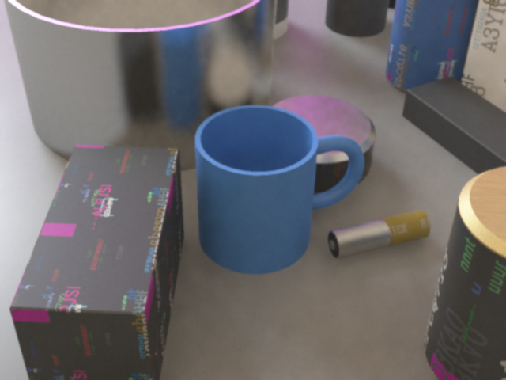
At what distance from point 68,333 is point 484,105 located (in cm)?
37.0

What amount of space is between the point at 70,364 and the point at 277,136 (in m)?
0.195

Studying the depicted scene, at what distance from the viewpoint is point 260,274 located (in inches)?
18.06

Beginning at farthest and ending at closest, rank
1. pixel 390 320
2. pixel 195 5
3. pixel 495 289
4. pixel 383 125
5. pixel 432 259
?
pixel 195 5 > pixel 383 125 > pixel 432 259 > pixel 390 320 > pixel 495 289

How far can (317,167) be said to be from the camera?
19.72 inches

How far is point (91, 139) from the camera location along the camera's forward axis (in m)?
0.522

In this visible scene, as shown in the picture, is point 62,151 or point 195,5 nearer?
point 62,151

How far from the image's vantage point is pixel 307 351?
412 millimetres

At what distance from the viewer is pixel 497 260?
32.5 centimetres

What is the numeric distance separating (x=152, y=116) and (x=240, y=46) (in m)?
0.077

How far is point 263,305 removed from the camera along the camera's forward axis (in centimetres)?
43.9

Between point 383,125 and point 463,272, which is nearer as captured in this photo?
point 463,272

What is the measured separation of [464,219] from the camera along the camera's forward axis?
339 mm

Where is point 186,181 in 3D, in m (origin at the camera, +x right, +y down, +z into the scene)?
(-0.047, -0.006, 0.530)

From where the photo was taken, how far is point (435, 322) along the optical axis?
0.386m

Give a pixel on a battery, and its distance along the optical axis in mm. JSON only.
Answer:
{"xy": [378, 233], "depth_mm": 466}

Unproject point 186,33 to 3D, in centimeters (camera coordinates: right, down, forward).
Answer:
(-4.3, -10.0, 47.1)

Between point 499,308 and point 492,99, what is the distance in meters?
0.306
